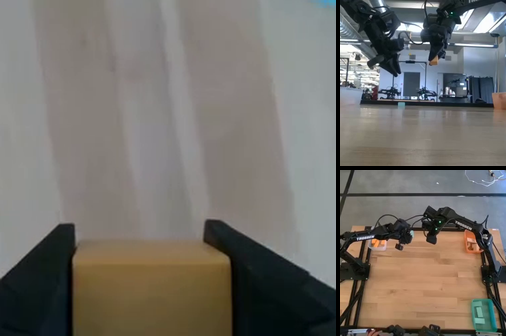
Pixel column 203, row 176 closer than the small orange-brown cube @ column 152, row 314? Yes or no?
no
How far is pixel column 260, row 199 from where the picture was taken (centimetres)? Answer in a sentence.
The camera is 27.0 centimetres from pixel column 260, row 199.
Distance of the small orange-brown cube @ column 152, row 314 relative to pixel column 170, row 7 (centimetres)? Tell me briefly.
Estimated: 23.2 centimetres.
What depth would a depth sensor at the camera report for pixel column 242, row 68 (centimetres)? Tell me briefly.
27.2 centimetres.
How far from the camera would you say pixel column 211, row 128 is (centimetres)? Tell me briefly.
Approximately 27.3 centimetres.
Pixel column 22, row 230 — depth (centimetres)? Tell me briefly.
Around 27.9 centimetres.
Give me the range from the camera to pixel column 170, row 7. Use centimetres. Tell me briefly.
Around 27.5 centimetres.
